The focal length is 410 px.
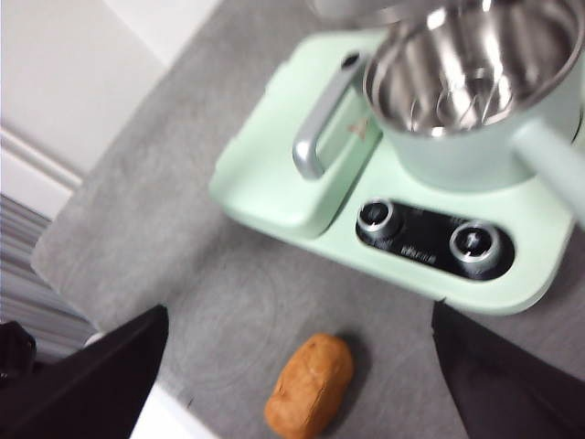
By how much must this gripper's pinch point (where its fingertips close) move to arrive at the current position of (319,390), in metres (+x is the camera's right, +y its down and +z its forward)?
(0.015, 0.112, 0.215)

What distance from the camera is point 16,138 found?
4.206 feet

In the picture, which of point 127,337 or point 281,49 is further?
point 281,49

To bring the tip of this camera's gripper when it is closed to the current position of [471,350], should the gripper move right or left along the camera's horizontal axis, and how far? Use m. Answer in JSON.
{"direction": "right", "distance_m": 0.039}

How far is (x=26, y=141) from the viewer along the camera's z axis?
1.305m

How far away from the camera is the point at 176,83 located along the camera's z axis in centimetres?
84.3

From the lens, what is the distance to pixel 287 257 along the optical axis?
0.479 meters

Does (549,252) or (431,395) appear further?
(431,395)

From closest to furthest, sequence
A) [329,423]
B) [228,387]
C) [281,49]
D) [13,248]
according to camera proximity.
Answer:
1. [329,423]
2. [228,387]
3. [281,49]
4. [13,248]

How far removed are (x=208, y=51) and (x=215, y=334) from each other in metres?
0.606

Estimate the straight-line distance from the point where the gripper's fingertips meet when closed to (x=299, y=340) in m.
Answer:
0.311

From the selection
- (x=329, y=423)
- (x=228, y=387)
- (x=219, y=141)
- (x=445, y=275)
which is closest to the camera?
(x=445, y=275)

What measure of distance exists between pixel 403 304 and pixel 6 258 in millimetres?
1504

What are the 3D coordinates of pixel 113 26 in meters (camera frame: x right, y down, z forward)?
(-0.630, -0.652, 1.404)

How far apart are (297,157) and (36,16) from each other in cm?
128.5

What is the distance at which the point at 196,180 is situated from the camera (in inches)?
25.33

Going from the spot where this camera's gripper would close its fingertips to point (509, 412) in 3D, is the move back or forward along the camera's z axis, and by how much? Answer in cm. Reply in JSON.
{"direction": "back", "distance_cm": 3.8}

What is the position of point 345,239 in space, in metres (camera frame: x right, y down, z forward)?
(0.042, 0.019, 0.385)

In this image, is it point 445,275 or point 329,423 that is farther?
point 329,423

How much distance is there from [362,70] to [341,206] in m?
0.130

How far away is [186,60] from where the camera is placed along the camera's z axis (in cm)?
87.9

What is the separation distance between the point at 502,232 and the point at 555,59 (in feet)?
0.424

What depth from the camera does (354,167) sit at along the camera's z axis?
403 millimetres

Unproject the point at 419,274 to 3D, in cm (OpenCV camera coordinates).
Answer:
(9.6, 4.6, 33.3)

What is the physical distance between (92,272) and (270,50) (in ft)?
1.556

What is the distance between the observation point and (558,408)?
71mm

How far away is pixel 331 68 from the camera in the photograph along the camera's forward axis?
466 millimetres
